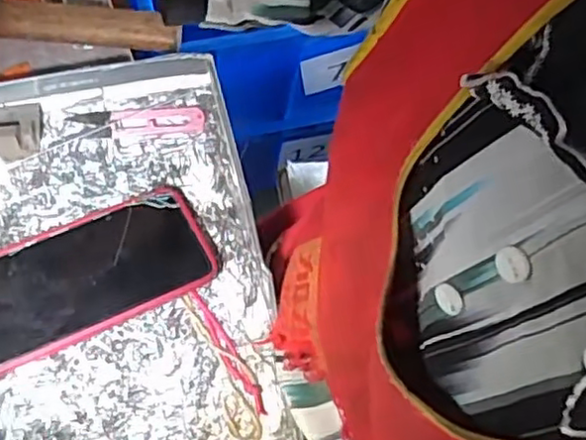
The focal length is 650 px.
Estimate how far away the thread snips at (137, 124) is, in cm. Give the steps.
Endpoints: (70, 122), (205, 115)
Physical span ≈ 10.2 cm
Span in pixels = √((205 - 70)² + (122 - 115)²) = 135 px
Distance from the camera = focal length × physical span / span in pixels = 650 × 10.2 / 135 = 49.1 cm
